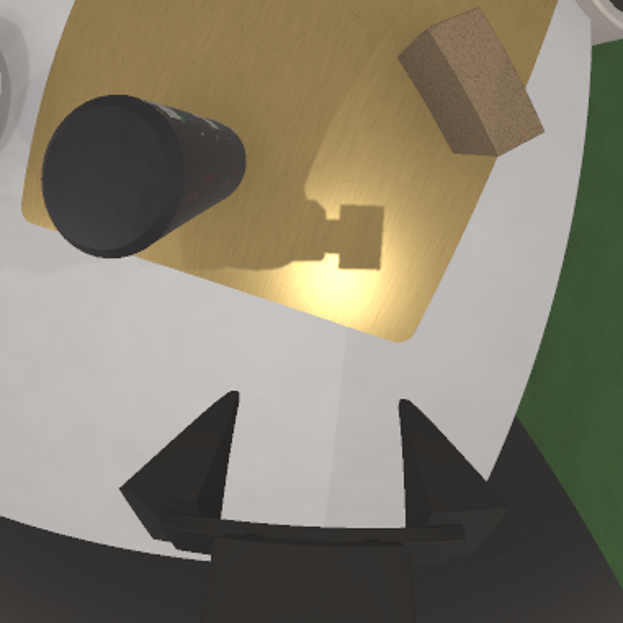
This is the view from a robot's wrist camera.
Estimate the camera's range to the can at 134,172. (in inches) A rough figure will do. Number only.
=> 4
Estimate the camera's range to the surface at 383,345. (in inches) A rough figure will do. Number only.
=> 11
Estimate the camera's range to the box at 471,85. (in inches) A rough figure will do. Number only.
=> 6
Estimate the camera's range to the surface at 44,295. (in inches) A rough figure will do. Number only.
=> 10
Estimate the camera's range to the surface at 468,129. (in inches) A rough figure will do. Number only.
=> 7
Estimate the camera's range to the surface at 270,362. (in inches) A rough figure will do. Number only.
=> 11
